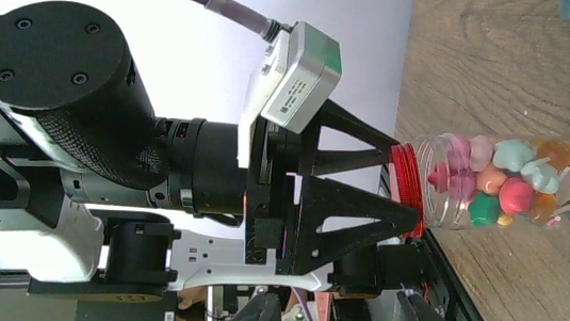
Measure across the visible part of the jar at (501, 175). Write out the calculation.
Actual span ≈ 5.9 cm
Edges: (500, 136), (504, 226)
Span in the image = √((504 - 500)² + (226 - 136)²) = 90 px
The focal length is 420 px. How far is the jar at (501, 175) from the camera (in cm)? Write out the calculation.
Distance = focal length × actual span / span in the image = 420 × 5.9 / 90 = 27.5 cm
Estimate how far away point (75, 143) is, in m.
0.181
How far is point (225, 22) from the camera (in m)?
0.705
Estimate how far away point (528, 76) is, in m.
0.358
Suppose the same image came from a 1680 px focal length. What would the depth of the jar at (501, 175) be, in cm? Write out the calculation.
Distance = focal length × actual span / span in the image = 1680 × 5.9 / 90 = 110.1 cm
